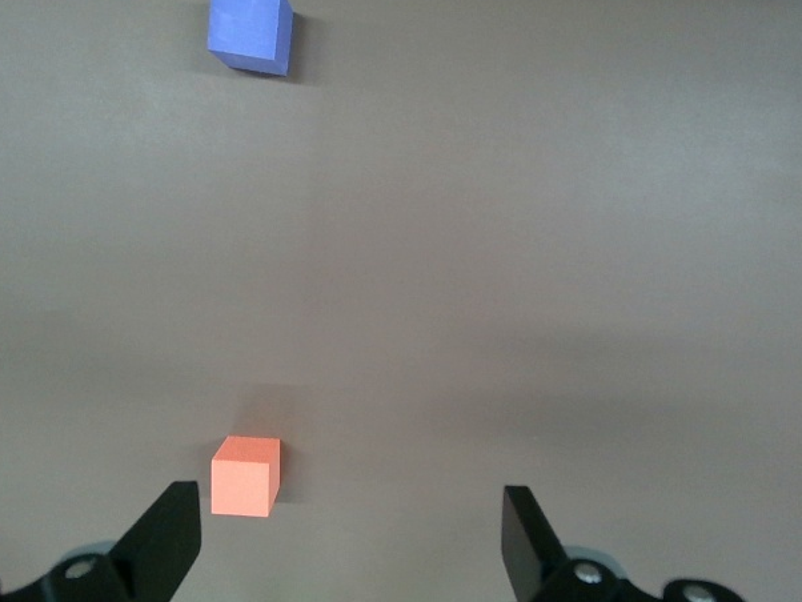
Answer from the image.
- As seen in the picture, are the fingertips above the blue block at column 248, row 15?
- no
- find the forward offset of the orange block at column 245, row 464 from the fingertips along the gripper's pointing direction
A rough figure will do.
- 36 centimeters
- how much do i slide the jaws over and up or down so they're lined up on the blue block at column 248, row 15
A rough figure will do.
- left 11 centimeters / up 28 centimeters
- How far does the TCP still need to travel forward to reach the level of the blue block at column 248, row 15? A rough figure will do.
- 32 centimeters
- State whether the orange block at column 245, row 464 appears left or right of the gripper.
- left
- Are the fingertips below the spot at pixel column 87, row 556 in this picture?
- no
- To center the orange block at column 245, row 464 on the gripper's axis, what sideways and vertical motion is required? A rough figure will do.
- left 14 centimeters / down 15 centimeters
